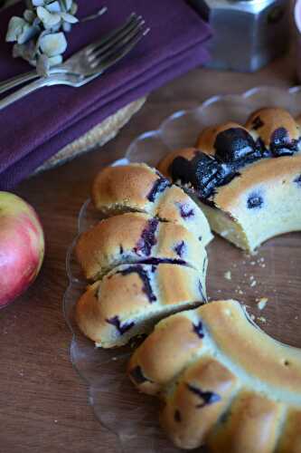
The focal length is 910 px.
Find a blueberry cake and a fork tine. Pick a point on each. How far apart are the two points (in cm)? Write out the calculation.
Blueberry cake: at (137, 245), depth ≈ 57.7 cm
Fork tine: at (118, 53), depth ≈ 65.8 cm
Difference across the image ≈ 13.8 cm
Depth difference = 65.8 − 57.7 = 8.1 cm
Straight-line distance = √(difference across the image² + depth difference²) = √(13.8² + 8.1²) = 16.0 cm
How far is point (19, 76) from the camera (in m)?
0.645
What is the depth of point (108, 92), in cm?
64.8
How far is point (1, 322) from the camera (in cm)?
62.2
